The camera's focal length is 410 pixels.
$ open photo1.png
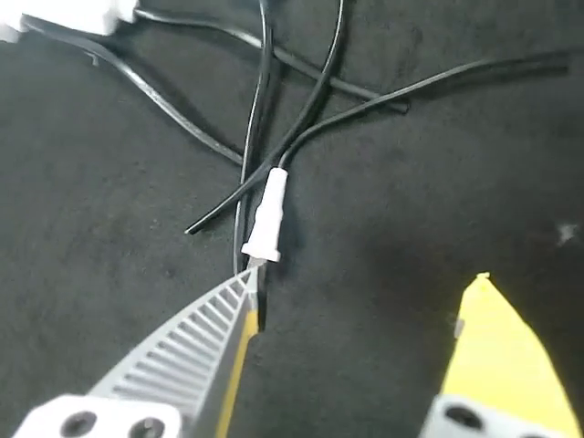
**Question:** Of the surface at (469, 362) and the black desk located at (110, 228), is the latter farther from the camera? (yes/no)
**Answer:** yes

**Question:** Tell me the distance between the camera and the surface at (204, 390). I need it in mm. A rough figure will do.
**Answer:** 80

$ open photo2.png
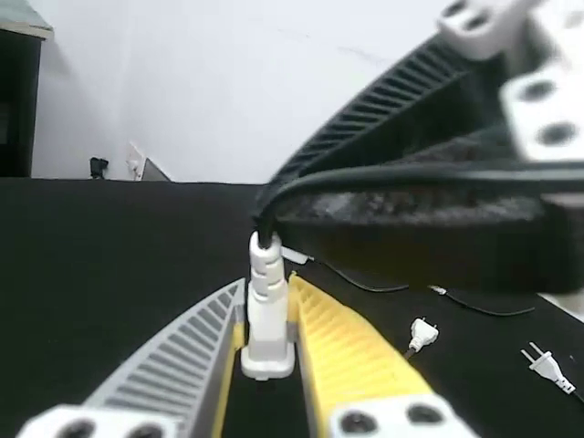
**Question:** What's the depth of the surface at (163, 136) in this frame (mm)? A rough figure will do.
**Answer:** 1014

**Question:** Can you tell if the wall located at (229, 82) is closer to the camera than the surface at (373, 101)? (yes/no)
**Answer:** no

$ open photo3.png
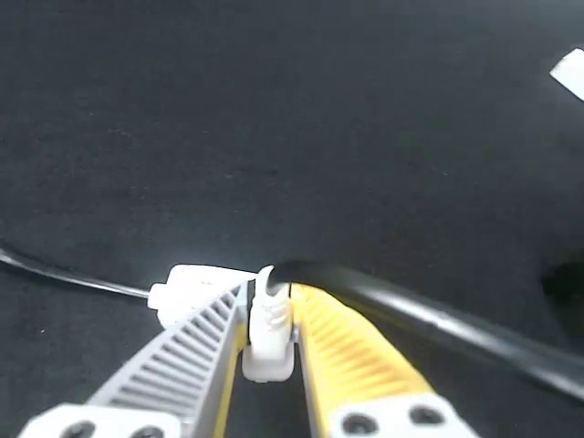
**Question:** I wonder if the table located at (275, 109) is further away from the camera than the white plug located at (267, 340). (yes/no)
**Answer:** yes

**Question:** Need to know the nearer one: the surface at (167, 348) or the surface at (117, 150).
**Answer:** surface at (167, 348)

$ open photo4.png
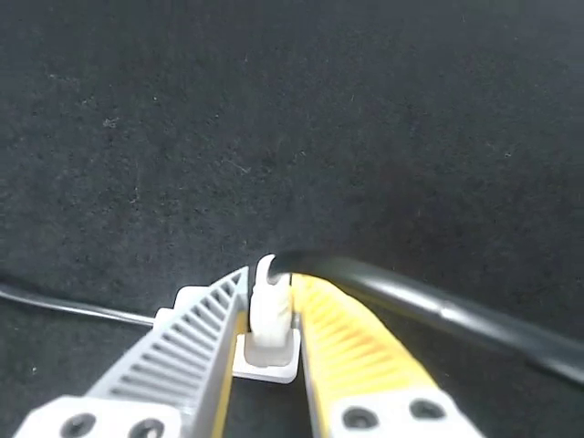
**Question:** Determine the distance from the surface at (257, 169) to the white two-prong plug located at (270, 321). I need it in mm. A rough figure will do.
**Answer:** 104

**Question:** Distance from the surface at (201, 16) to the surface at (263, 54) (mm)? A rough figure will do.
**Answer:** 46

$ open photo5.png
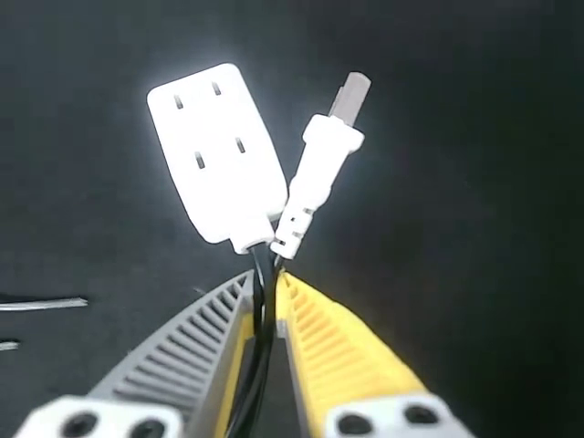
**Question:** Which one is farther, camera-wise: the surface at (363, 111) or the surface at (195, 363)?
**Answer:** surface at (363, 111)

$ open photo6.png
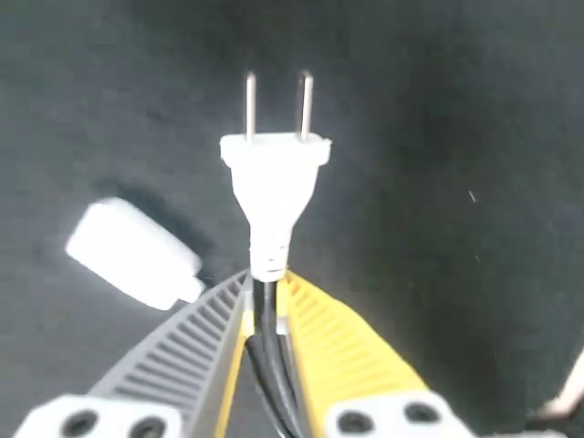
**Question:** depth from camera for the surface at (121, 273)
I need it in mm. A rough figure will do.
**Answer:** 199

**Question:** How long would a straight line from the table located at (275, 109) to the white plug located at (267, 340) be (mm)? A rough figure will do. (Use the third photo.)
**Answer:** 185

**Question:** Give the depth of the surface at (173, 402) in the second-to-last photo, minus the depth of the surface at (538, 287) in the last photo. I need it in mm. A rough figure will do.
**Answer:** -126

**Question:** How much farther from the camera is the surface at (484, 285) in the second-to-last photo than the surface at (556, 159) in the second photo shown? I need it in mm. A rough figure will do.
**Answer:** 176

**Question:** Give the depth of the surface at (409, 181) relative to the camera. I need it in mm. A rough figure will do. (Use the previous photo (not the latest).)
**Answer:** 227

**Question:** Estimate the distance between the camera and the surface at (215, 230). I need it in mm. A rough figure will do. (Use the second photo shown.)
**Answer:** 457

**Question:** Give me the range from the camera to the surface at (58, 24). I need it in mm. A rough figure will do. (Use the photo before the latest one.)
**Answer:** 227

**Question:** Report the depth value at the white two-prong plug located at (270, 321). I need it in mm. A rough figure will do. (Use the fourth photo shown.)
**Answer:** 115

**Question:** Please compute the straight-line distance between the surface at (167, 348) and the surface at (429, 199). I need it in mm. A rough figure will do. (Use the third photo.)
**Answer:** 209

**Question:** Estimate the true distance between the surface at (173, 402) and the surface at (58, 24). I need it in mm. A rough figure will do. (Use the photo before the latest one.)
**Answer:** 227

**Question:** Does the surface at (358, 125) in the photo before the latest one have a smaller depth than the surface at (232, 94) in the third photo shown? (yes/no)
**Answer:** yes

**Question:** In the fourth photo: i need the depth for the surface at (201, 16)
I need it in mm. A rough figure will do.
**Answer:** 245

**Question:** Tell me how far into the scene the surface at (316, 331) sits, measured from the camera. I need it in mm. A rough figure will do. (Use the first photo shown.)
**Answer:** 177

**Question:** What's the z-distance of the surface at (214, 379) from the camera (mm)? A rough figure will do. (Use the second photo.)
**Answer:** 89

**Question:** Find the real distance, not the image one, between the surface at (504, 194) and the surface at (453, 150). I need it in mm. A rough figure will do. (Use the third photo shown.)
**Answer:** 44

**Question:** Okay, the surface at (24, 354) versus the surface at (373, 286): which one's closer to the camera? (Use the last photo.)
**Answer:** surface at (373, 286)

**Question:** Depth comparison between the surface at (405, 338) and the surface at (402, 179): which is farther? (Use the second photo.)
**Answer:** surface at (405, 338)

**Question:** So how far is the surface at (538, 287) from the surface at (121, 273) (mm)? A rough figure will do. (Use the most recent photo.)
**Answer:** 203

